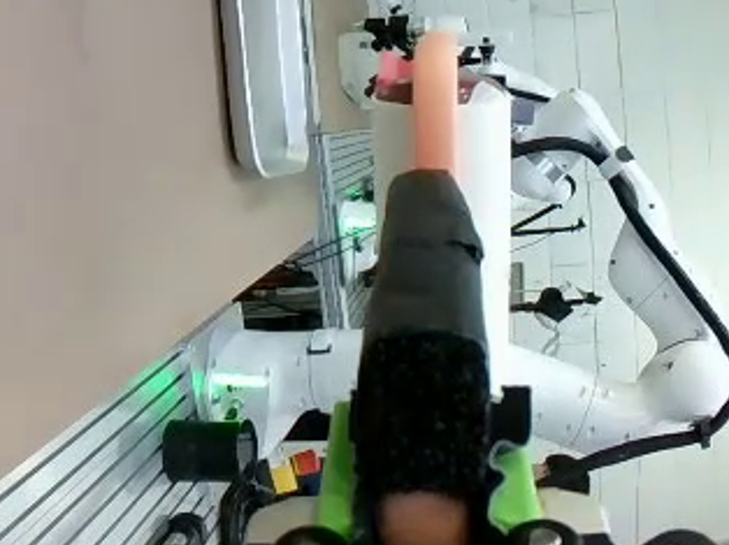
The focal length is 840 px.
Could you estimate how far pixel (456,478) is from the camera?
Options: 6 cm | 12 cm
-> 12 cm
Is pixel (718,119) less than 500 cm away from where the picture was taken?
Options: No | Yes
-> Yes
Which is farther from the spot the photo was taken from, pixel (52,314) or pixel (193,233)?
Options: pixel (193,233) | pixel (52,314)
-> pixel (193,233)
For pixel (458,279) and pixel (340,244), which is farther from the camera?
Options: pixel (458,279) | pixel (340,244)
-> pixel (340,244)
